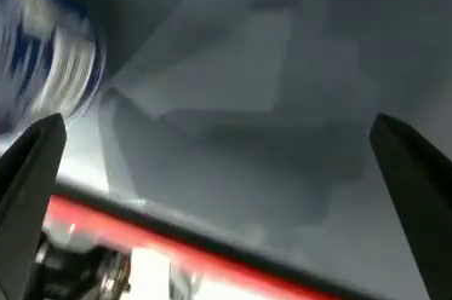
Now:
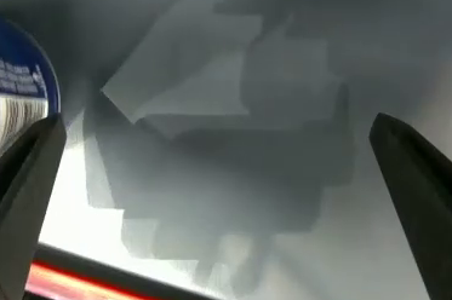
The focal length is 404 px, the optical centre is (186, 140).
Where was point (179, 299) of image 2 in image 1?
[212, 245]
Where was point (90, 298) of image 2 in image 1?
[129, 238]
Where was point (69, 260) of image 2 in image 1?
[108, 203]
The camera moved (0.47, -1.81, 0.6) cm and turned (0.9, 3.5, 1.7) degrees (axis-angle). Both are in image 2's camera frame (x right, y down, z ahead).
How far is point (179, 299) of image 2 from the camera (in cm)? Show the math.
In image 1: (212, 245)
Lens distortion: small
With the camera's turn undone = (212, 245) rotated by (-0.9, -3.5, -1.7) degrees = (191, 251)
Parallax in y = 251 - 299 = -48 px
Pixels from centre = 251 - 140 = 111 px
Depth = (focal length × move down - pixels from centre × move ahead) / parallax = (404 × (-1.81) - 111 × 0.6) / (-48) = (-731.24 - 66.6) / (-48) = -797.84 / (-48) = 16.6 cm
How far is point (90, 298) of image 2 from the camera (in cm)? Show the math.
In image 1: (129, 238)
Lens distortion: small
With the camera's turn undone = (129, 238) rotated by (-0.9, -3.5, -1.7) degrees = (106, 248)
Parallax in y = 248 - 298 = -50 px
Pixels from centre = 248 - 140 = 108 px
Depth = (focal length × move down - pixels from centre × move ahead) / parallax = (404 × (-1.81) - 108 × 0.6) / (-50) = (-731.24 - 64.8) / (-50) = -796.04 / (-50) = 15.9 cm
